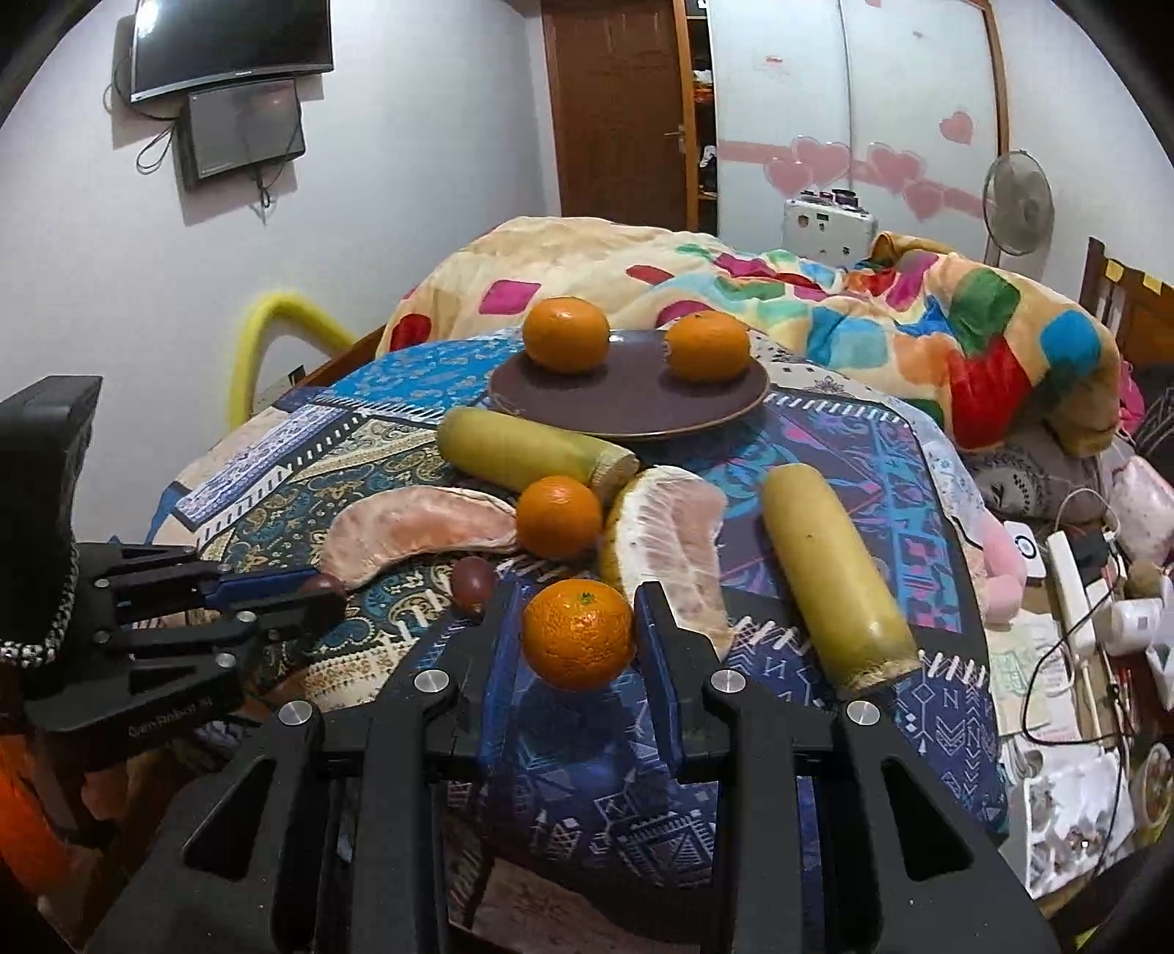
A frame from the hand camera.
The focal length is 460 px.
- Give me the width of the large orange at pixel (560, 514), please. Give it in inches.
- About 1.4 in.
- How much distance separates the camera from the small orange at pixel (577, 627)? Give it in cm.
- About 10.8 cm.
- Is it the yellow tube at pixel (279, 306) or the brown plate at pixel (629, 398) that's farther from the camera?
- The yellow tube.
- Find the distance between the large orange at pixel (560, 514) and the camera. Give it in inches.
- About 7.1 in.
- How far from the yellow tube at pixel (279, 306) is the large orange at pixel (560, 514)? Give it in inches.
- About 52.8 in.
